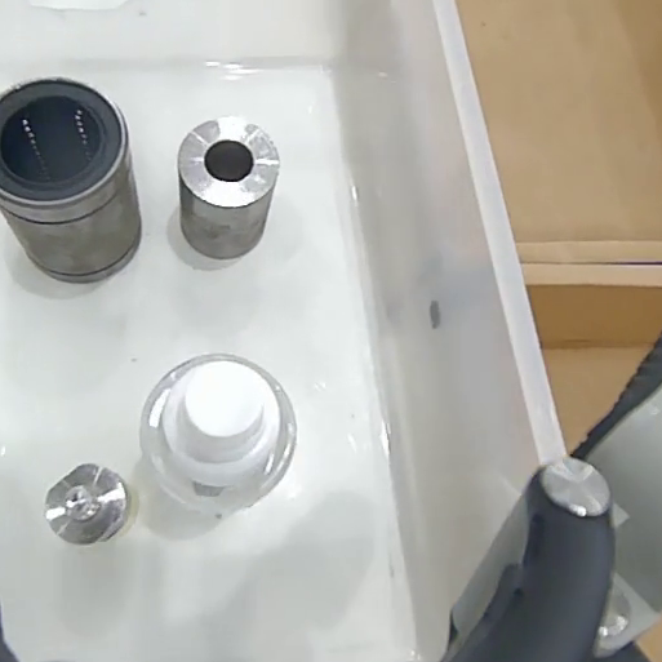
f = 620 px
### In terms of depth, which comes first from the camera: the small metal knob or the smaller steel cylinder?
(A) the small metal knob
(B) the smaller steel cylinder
A

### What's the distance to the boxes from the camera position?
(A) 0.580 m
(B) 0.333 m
B

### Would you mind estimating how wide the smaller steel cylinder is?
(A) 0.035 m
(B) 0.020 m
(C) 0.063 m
A

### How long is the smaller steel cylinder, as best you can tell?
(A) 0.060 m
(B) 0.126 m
A

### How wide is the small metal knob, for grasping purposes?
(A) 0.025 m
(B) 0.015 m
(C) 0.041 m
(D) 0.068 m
A

